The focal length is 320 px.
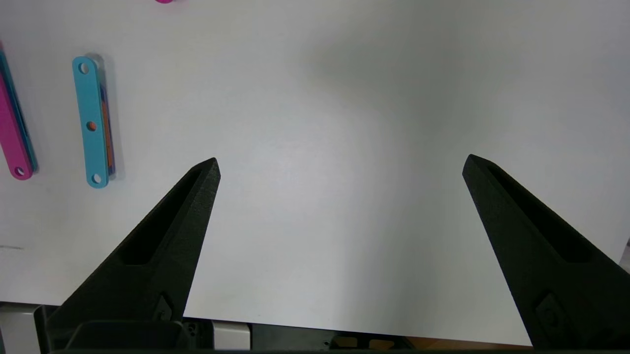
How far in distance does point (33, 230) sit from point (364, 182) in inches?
13.78

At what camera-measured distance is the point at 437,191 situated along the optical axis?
30.0 centimetres

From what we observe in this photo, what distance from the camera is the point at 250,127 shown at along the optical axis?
0.958 ft

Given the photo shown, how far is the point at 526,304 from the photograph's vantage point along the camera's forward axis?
8.8cm

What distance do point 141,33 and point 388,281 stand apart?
12.88 inches

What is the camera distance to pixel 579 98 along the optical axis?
0.27m

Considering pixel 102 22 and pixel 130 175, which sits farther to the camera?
pixel 130 175

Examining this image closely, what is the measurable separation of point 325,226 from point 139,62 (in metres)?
0.23

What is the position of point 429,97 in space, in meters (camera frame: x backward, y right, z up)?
(-0.277, 0.097, 0.073)

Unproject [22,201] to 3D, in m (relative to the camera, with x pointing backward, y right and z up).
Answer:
(-0.326, -0.304, -0.020)

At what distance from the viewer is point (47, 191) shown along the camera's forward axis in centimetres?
32.2

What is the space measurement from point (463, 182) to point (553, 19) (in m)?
0.15

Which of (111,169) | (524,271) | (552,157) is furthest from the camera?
(111,169)

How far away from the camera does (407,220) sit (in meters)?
0.31

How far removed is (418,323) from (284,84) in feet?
0.92

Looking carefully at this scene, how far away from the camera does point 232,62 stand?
0.910ft

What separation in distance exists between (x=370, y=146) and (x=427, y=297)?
0.563 feet

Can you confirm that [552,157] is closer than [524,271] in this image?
No

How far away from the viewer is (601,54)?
26.1 cm

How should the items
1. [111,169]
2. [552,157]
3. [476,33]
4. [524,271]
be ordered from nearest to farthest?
[524,271] < [476,33] < [552,157] < [111,169]

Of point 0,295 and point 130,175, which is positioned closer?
point 130,175

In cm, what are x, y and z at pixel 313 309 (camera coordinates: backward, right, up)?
(-34.4, -0.5, -13.8)

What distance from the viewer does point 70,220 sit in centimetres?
33.0
